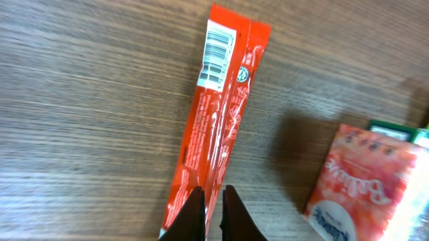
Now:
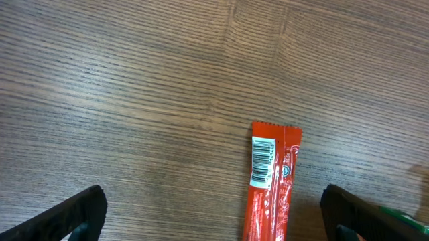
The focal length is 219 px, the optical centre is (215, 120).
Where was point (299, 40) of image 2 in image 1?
out of view
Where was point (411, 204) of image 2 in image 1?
[397, 119]
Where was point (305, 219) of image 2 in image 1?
[298, 133]
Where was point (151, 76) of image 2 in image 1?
out of view
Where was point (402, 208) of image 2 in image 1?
[389, 123]
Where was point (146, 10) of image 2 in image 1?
out of view
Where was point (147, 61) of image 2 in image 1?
out of view
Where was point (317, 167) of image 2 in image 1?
[313, 74]
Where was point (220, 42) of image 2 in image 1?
out of view
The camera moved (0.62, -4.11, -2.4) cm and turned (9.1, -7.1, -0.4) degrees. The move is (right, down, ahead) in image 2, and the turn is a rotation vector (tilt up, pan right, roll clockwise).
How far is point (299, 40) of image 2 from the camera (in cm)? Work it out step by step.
Same point in image 1: out of view, so can't triangulate
Depth ≈ 15.0 cm
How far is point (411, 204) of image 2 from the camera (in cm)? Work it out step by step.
Same point in image 1: (397, 119)
Lens distortion: small
Without the rotation = (397, 119) rotated by (-9.1, 7.1, 0.4) degrees = (451, 158)
Parallax in y = 158 − 204 = -46 px
Pixels from centre = 158 − 120 = 38 px
Depth = (focal length × move down − pixels from centre × move ahead) / parallax = (219 × (-4.11) − 38 × (-2.4)) / (-46) = (-900.09 − (-91.2)) / (-46) = -808.89 / (-46) = 17.6 cm
